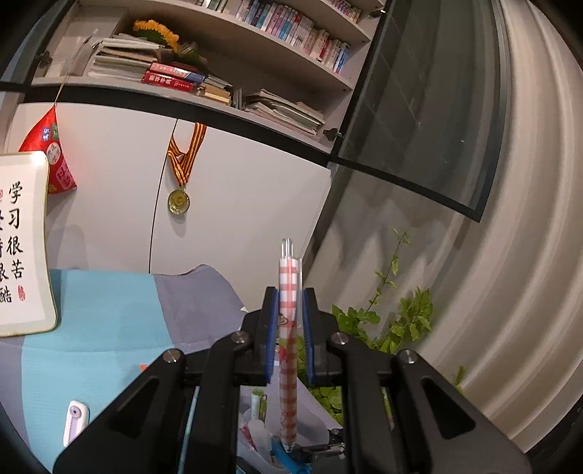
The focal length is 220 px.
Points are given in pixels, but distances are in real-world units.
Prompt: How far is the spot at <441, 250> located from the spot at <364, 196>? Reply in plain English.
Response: The estimated distance from the spot at <364, 196> to the spot at <441, 250> is 13.0in.

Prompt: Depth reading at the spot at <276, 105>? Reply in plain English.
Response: From the lens, the spot at <276, 105> is about 25.3in away.

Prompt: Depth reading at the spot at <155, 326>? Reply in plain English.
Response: Looking through the camera, the spot at <155, 326> is about 10.7in away.

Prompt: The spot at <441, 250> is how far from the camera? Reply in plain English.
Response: The spot at <441, 250> lies at roughly 21.2in from the camera.

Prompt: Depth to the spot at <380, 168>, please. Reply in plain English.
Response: In this image, the depth of the spot at <380, 168> is roughly 25.3in.

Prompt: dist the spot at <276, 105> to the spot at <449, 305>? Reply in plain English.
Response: Straight-line distance, the spot at <276, 105> to the spot at <449, 305>: 31.3in.

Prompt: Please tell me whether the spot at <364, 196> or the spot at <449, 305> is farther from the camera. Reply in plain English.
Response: Of the two, the spot at <364, 196> and the spot at <449, 305>, the farther is the spot at <364, 196>.

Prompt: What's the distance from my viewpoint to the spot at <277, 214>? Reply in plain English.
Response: From the viewpoint of this photo, the spot at <277, 214> is 27.2in away.

